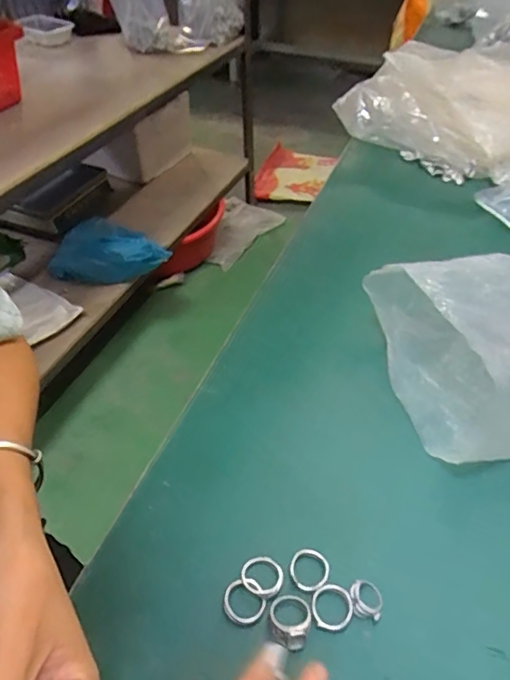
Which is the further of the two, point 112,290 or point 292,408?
point 112,290

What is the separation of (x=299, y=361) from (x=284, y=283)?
115 millimetres

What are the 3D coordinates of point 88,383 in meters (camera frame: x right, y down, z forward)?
(-0.476, 0.123, 1.451)

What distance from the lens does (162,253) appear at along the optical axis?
129.9 cm

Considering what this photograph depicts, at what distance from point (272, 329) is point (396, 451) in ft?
0.492

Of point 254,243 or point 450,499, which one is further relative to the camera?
point 254,243

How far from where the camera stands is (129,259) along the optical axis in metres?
1.247

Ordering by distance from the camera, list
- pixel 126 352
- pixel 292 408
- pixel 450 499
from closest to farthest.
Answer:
1. pixel 450 499
2. pixel 292 408
3. pixel 126 352

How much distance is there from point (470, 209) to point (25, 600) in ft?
1.726

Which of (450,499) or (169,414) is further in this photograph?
(169,414)

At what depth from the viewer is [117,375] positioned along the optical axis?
1.438 metres

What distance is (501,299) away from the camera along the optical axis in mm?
335

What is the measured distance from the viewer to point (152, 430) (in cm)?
117.1

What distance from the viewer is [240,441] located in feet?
1.168

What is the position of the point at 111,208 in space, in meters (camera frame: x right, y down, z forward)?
(-0.455, -0.418, 1.607)

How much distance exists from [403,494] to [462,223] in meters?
0.335

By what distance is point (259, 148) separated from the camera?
2.423 m

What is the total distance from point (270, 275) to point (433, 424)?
214 millimetres

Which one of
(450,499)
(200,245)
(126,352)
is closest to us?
(450,499)

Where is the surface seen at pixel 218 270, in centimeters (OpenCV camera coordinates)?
(-12.3, -23.3, 170.1)

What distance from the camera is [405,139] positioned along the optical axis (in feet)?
2.198

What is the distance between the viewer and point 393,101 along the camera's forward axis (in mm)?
698

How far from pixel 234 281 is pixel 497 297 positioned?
1.369 m
